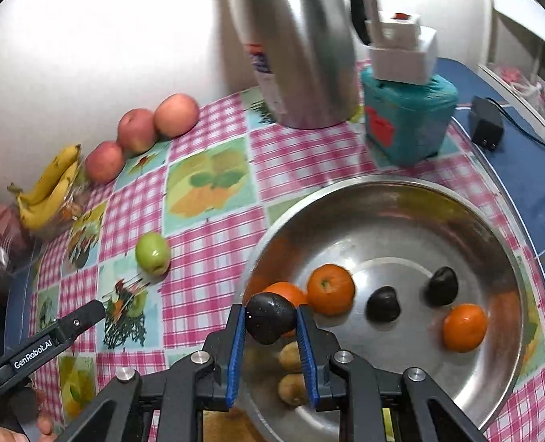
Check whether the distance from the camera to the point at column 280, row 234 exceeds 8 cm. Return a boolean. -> true
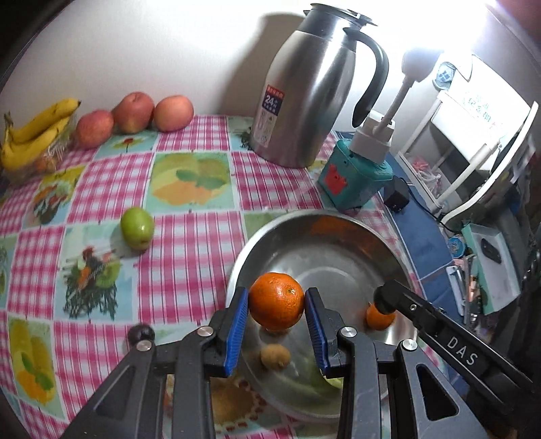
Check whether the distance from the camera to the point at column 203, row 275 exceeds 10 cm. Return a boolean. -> true
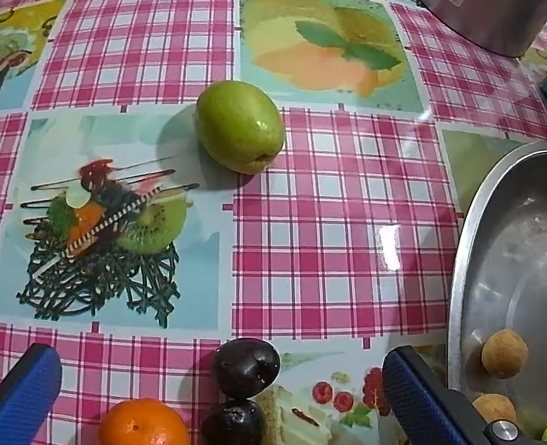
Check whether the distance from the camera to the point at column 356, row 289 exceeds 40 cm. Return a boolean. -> false
